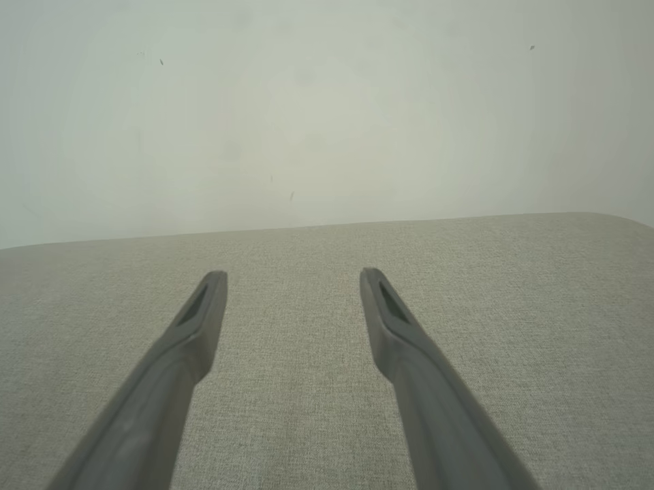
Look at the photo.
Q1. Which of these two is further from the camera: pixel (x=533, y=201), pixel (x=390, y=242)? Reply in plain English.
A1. Pixel (x=533, y=201) is further away.

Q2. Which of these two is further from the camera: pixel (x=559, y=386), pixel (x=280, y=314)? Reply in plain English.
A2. Pixel (x=280, y=314) is further away.

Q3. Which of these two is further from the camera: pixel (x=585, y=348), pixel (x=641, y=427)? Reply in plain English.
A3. Pixel (x=585, y=348) is further away.

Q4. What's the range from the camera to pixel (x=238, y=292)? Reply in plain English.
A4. It's 12.7 inches away.

